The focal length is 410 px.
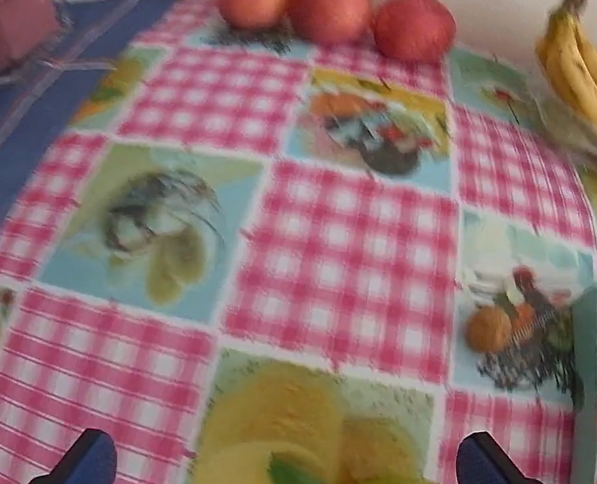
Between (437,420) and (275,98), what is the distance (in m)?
0.244

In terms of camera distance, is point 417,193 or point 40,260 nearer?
point 40,260

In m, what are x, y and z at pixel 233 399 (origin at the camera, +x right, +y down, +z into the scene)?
(-0.031, 0.075, 0.184)

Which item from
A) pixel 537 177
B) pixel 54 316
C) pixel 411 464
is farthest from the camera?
pixel 537 177

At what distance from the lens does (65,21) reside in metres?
0.359

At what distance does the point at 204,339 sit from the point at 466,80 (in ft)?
1.107

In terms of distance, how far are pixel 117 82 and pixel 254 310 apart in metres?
0.239

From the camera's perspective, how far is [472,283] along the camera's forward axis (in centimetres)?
23.1

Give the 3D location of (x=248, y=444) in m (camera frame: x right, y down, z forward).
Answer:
(-0.023, 0.093, 0.173)

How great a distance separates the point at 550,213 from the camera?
264mm

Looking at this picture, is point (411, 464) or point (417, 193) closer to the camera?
point (411, 464)

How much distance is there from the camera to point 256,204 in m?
0.246

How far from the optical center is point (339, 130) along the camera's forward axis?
0.284m

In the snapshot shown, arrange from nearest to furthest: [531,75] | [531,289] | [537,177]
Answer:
[531,289], [537,177], [531,75]

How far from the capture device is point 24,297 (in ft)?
0.664

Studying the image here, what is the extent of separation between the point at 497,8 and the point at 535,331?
344mm

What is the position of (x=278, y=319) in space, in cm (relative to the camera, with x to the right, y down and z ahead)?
(-1.0, 4.0, 20.9)

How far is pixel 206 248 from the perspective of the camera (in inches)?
8.98

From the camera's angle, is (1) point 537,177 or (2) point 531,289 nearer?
(2) point 531,289

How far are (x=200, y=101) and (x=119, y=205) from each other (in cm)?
10.5

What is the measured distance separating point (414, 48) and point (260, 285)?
25.9 cm

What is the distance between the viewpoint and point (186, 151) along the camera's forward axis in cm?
26.6

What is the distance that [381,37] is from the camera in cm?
34.0
